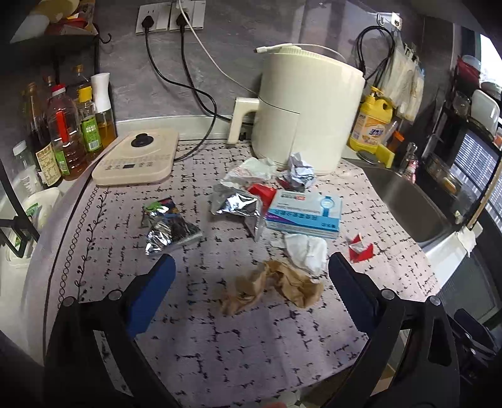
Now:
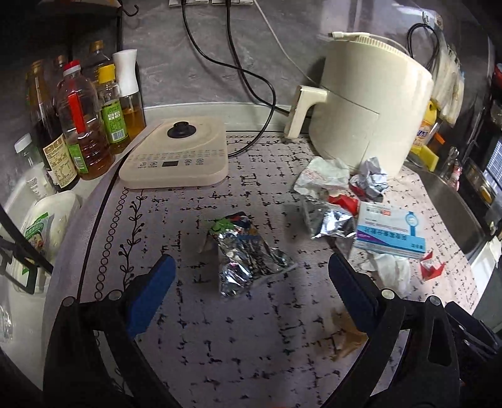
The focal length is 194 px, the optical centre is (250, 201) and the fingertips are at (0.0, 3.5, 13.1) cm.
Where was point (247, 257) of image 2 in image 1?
[169, 229]
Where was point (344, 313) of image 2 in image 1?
[248, 280]
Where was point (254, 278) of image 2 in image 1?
[171, 243]
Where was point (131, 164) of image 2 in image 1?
[101, 167]
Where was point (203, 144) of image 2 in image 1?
[156, 151]
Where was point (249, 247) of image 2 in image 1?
[171, 222]
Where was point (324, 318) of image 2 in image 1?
[227, 281]
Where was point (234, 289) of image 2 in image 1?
[154, 249]
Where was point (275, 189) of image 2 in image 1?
[207, 184]
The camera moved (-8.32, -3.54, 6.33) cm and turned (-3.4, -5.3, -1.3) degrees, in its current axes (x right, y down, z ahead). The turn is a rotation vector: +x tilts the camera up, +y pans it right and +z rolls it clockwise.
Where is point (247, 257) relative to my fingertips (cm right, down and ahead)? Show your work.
Match in image 1: (169, 229)
Lens distortion: too large to triangulate
Depth ≈ 17.9 cm
Right of the camera ≈ -0.3 cm
Down from the camera ≈ 5.4 cm
Offset = (right, down, depth) - fingertips = (-0.3, 5.4, 17.9) - (0.0, 3.5, 13.1) = (-0.3, 1.9, 4.8) cm
Would closing now pinch that exact spot? no
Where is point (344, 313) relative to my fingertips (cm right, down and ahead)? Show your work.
Match in image 1: (248, 280)
Lens distortion: too large to triangulate
Depth ≈ 16.0 cm
Right of the camera ≈ 9.8 cm
Down from the camera ≈ 11.8 cm
Offset = (right, down, depth) - fingertips = (9.8, 11.8, 16.0) - (0.0, 3.5, 13.1) = (9.8, 8.3, 2.9) cm
Would closing now pinch that exact spot? no
